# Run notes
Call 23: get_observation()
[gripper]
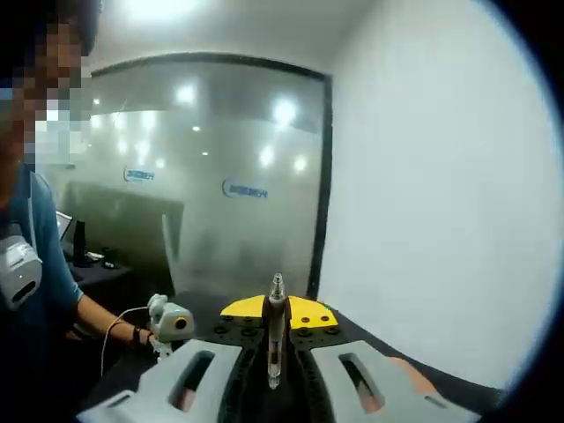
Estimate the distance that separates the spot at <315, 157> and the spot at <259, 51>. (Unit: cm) 96.2
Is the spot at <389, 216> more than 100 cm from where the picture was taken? No
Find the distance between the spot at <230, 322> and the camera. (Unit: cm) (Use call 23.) 7.3
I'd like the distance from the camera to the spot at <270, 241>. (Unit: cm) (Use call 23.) 99.0
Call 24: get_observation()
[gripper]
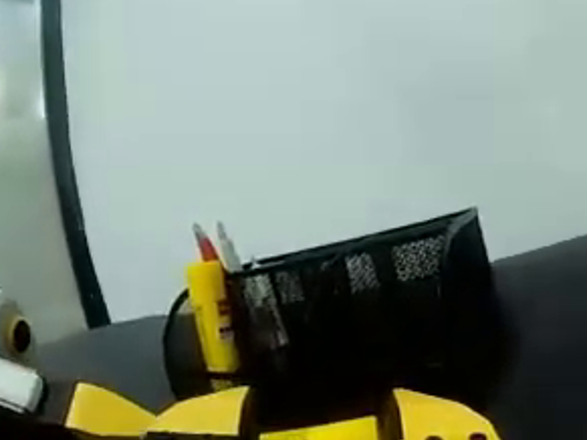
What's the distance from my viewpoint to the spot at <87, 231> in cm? 107.4
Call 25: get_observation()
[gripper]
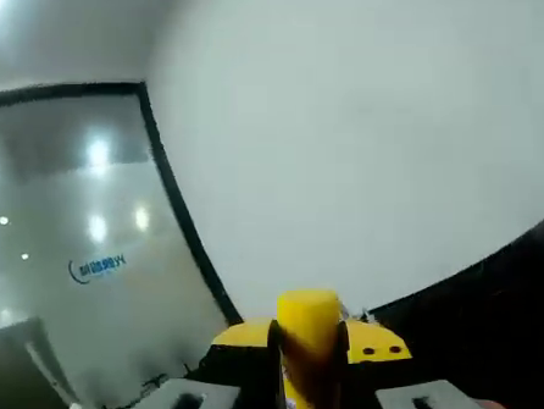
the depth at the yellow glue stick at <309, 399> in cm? 9.9
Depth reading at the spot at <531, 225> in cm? 30.5
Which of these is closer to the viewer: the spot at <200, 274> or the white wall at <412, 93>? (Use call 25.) white wall at <412, 93>
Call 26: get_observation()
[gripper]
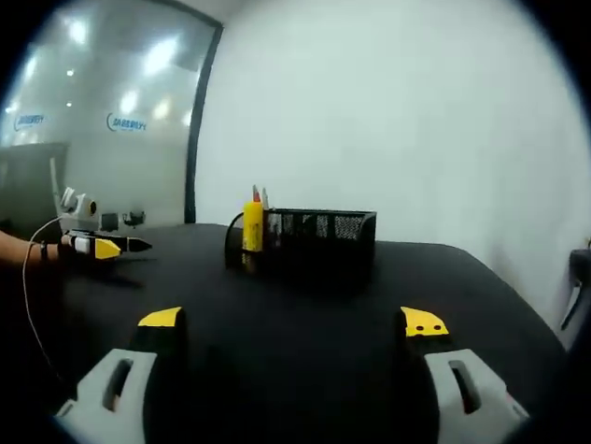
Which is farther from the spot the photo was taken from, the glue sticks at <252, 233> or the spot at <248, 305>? glue sticks at <252, 233>
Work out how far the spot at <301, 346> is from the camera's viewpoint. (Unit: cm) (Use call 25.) 10.2
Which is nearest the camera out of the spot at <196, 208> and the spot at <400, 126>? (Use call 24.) spot at <400, 126>
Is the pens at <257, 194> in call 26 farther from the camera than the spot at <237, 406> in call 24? Yes
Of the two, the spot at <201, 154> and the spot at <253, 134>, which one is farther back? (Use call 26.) spot at <201, 154>
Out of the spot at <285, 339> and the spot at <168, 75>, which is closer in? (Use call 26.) spot at <285, 339>
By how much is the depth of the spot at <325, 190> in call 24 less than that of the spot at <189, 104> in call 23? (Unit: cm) 26.7
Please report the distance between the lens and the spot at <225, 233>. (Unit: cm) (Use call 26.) 70.6
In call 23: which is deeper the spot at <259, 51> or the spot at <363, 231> spot at <259, 51>
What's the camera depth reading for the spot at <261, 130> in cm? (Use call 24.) 73.4
